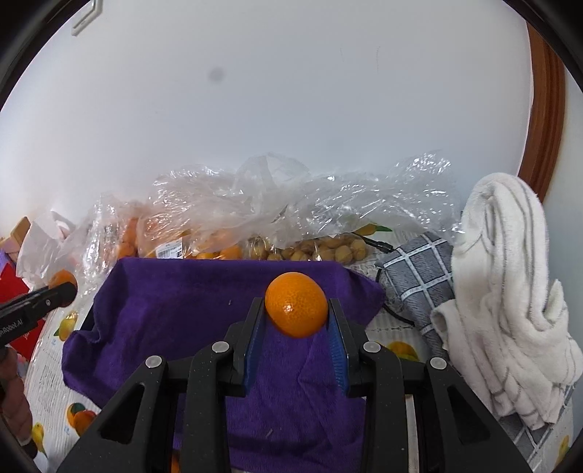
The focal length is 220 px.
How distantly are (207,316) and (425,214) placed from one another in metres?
0.255

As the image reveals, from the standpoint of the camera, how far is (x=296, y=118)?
0.263 m

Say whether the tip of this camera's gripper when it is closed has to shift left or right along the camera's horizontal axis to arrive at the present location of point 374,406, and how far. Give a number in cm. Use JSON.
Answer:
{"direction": "right", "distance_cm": 2.1}

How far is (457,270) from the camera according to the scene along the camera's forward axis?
201 mm

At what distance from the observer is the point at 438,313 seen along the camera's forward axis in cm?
17.4

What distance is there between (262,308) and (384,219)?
17.6 cm

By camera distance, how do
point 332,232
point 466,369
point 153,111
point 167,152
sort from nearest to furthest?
point 466,369
point 332,232
point 153,111
point 167,152

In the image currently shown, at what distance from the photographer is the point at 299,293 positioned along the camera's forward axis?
0.106 meters

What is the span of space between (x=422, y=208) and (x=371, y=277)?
0.354 feet

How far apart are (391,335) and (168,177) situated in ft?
1.177

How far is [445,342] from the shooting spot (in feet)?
0.509

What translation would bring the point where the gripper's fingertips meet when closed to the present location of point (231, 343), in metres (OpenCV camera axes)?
(-0.026, 0.000, -0.050)

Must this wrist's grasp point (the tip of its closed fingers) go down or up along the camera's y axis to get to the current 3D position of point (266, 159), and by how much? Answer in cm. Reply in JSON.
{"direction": "up", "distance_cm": 13.0}

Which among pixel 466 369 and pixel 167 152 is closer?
pixel 466 369

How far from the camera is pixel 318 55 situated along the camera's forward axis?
20.2cm

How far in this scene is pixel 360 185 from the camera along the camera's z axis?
210 mm

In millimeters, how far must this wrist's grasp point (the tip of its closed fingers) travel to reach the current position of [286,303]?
28

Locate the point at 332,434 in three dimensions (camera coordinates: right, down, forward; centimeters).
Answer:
(2.8, 14.3, 12.7)

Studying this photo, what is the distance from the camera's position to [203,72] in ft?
0.702

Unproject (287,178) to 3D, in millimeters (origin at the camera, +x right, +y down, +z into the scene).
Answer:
(-9, -80, 252)

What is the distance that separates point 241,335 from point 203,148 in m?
0.300

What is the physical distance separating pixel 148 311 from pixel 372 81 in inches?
16.39

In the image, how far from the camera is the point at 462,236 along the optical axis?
0.710ft

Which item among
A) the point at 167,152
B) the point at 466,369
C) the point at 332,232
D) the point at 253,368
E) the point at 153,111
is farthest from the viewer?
the point at 167,152

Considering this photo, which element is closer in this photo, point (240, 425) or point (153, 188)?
point (240, 425)

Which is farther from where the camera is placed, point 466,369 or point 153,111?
point 153,111

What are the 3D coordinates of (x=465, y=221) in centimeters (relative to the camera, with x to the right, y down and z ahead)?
(20.6, -3.2, 21.7)
